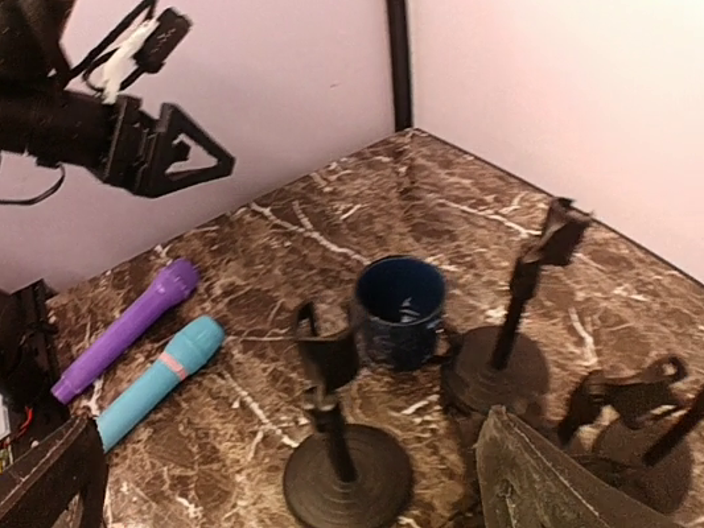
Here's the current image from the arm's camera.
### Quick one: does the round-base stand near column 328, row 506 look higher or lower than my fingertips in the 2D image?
The round-base stand near column 328, row 506 is lower in the 2D image.

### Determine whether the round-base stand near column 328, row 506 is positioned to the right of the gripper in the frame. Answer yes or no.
yes

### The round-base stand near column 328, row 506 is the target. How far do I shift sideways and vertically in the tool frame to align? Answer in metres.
Move 0.030 m to the right and 0.273 m down.

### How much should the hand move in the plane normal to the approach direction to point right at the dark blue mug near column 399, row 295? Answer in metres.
To line the gripper up with the dark blue mug near column 399, row 295 in its own frame, it should move 0.111 m to the right and 0.184 m down.

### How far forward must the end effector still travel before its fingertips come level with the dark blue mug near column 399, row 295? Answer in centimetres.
Around 31.8 cm to go.

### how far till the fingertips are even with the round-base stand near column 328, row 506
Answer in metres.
Estimated 0.129 m.

